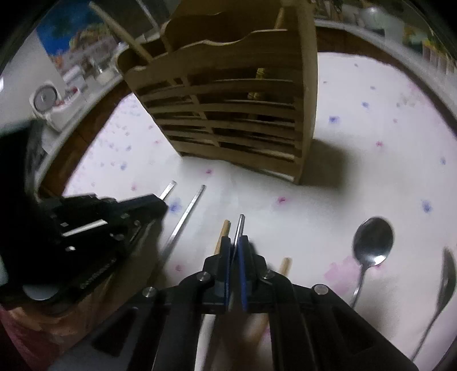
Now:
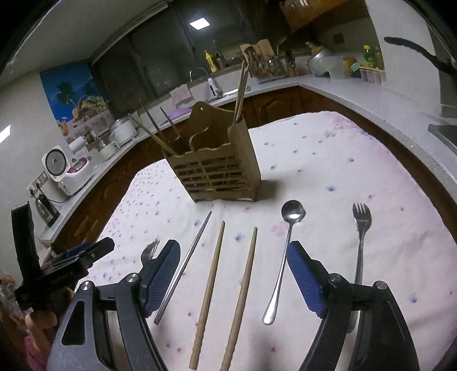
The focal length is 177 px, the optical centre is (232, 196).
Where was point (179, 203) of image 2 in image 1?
[156, 152]
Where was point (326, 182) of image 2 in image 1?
[419, 189]
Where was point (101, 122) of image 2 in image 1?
[102, 48]
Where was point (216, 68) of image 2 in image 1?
out of view
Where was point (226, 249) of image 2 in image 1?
hidden
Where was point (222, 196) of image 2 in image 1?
[231, 157]
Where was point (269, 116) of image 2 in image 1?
hidden
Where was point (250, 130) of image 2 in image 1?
hidden
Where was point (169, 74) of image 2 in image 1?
out of view
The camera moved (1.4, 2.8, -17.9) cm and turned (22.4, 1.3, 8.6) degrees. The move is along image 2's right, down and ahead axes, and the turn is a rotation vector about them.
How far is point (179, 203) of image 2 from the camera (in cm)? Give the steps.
Match in image 1: (156, 152)
Lens distortion: too large to triangulate
Depth by eye ≈ 39.6 cm
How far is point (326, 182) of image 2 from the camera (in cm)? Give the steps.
Match in image 1: (419, 189)
Lens distortion: too large to triangulate
Depth by eye ≈ 27.9 cm
